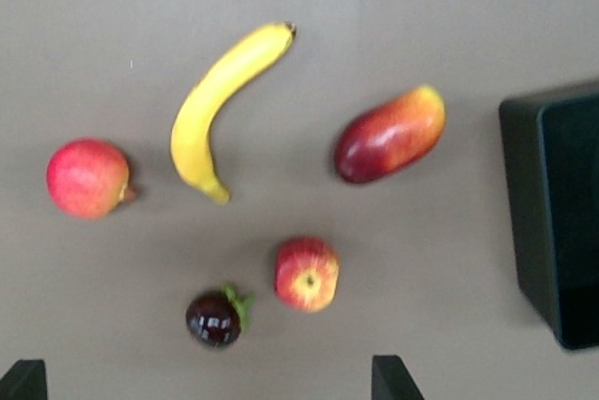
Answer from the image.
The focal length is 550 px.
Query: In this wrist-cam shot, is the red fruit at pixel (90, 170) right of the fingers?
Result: no
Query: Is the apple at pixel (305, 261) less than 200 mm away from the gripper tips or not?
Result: no
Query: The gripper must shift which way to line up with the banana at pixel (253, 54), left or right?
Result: Easy: right.
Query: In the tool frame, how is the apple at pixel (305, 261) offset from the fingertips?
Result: Move 6.5 cm right, 6.6 cm down and 36.4 cm forward.
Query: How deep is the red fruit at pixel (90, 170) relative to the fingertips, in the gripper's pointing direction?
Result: Around 35.3 cm forward.
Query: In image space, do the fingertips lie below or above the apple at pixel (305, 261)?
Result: In the image, the fingertips are below the apple at pixel (305, 261).
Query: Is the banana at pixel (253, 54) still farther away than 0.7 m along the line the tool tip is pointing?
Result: no
